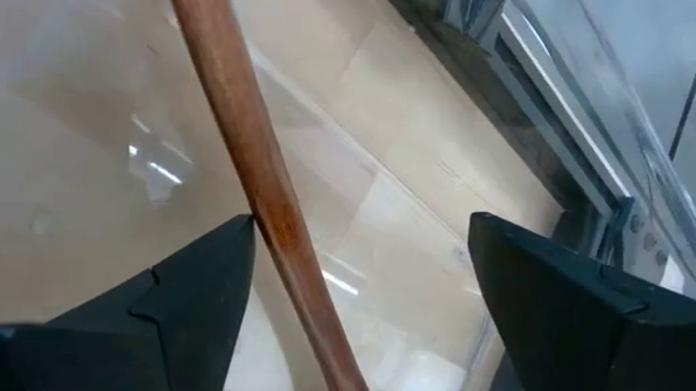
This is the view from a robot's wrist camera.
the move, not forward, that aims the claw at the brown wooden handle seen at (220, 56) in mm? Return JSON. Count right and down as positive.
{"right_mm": -35, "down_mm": -45}
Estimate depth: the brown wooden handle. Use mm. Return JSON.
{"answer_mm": 94}
